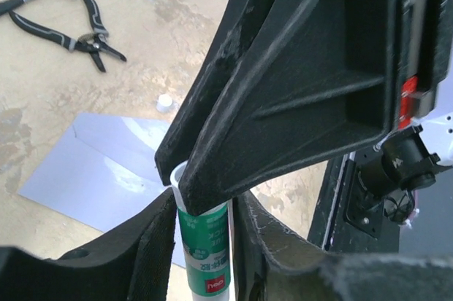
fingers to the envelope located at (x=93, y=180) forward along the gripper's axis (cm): 14.2
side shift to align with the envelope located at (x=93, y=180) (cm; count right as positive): -15.6
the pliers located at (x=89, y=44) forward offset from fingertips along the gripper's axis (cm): 35.0
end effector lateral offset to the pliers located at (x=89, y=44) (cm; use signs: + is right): -20.0
